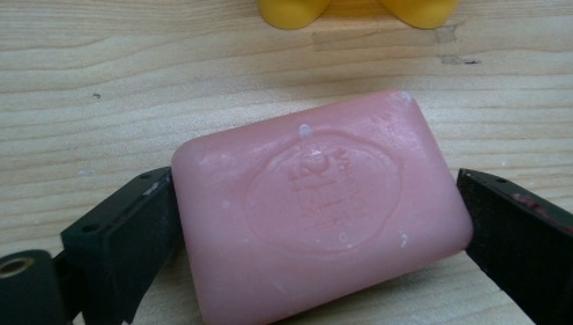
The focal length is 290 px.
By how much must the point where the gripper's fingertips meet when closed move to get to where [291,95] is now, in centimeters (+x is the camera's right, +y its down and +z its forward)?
(-0.8, -3.4, 0.3)

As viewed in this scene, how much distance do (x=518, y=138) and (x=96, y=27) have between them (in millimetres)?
178

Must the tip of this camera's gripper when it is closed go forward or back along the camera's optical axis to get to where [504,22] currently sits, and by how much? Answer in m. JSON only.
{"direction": "forward", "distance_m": 0.022}

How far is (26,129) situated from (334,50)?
121mm

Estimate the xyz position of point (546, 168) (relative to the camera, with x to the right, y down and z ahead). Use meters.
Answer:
(0.104, 0.002, 0.116)

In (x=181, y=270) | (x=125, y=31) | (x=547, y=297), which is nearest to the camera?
(x=547, y=297)

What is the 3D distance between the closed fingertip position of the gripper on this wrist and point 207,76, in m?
0.059

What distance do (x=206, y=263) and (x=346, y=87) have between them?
0.280 ft

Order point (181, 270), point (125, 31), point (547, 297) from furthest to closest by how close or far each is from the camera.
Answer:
point (125, 31) → point (181, 270) → point (547, 297)

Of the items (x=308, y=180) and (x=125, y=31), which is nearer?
(x=308, y=180)

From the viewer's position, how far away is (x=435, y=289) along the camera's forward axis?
0.100m

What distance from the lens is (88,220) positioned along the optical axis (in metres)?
0.061

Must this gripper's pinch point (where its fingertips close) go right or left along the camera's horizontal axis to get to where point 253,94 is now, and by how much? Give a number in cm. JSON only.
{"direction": "left", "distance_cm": 2.3}

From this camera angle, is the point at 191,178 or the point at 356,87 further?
the point at 356,87

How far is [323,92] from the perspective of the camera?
4.65 inches

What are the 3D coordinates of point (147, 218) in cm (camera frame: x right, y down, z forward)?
(-3.3, 1.3, 7.0)

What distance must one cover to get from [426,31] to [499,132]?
5.4 centimetres

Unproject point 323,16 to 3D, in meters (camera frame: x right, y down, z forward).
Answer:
(0.016, -0.064, 0.129)

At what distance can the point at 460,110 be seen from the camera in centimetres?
12.1

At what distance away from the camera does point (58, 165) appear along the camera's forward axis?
10.2 centimetres

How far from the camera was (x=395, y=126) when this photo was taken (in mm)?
83

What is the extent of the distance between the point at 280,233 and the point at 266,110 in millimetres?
55

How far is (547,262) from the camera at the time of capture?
6.2cm

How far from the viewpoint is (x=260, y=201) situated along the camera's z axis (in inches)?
3.01

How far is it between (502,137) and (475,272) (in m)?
0.056

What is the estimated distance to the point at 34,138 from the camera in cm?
10.4
